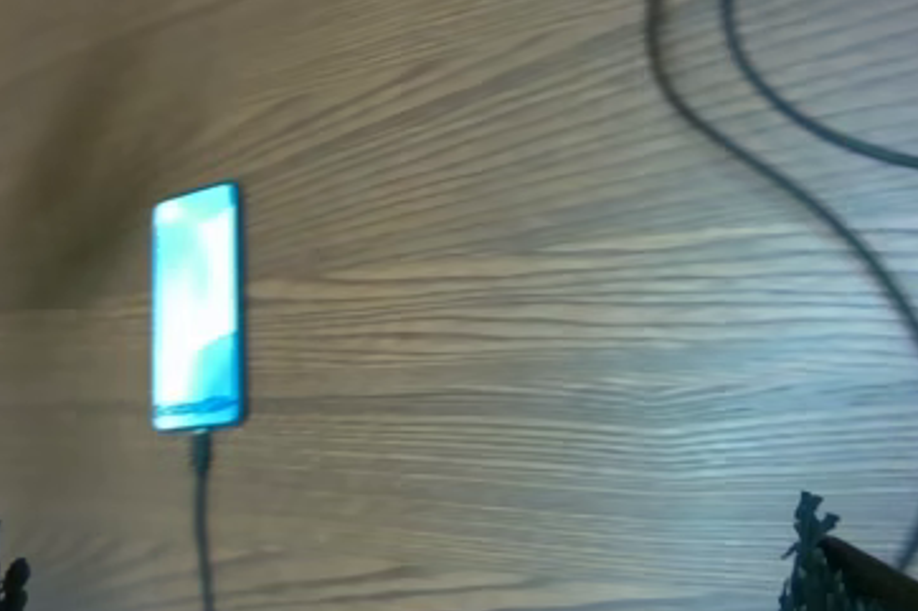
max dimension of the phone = 15.6 cm
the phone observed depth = 54.7 cm
